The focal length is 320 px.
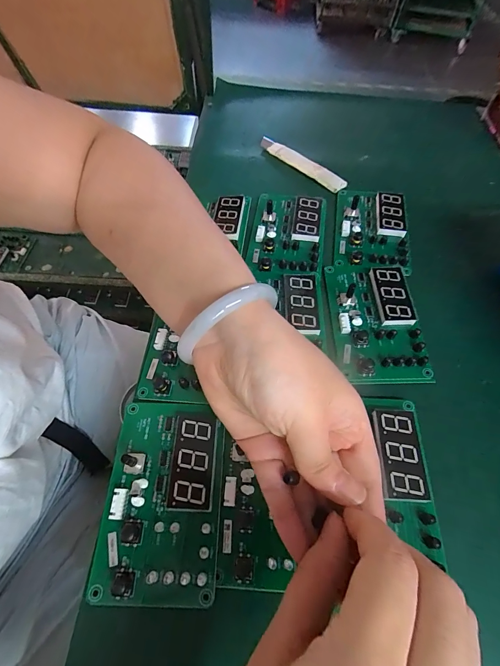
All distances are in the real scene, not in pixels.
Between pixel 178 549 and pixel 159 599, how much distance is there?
26 millimetres

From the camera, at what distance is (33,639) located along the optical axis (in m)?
0.302

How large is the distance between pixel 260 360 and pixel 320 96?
0.533 meters

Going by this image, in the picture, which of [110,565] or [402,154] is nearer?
[110,565]

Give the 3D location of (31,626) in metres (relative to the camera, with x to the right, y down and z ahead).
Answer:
(-0.207, 0.278, 0.305)

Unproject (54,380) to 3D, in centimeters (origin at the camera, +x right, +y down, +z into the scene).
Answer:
(-19.8, 4.8, 32.8)

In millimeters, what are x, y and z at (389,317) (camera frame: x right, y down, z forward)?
(122, -13, 284)

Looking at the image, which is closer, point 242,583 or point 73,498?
point 242,583

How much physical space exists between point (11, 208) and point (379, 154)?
43.6 cm

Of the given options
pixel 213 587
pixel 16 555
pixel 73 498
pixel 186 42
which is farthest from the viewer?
pixel 186 42

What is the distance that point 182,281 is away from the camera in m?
0.181

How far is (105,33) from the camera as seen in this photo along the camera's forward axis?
723 mm

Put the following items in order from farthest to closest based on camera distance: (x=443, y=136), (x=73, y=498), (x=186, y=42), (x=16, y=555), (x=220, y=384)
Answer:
(x=186, y=42), (x=443, y=136), (x=73, y=498), (x=16, y=555), (x=220, y=384)

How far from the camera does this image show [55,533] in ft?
1.194

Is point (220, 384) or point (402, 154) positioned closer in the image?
point (220, 384)

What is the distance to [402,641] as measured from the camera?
4.02 inches

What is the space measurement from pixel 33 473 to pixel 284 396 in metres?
0.255

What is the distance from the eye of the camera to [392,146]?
0.451 m

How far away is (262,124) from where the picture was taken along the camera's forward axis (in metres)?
0.468

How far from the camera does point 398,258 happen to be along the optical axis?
32.5 centimetres

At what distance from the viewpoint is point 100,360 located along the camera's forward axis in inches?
16.20

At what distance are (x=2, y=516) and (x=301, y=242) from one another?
34.0 centimetres

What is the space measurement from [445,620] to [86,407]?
15.70 inches
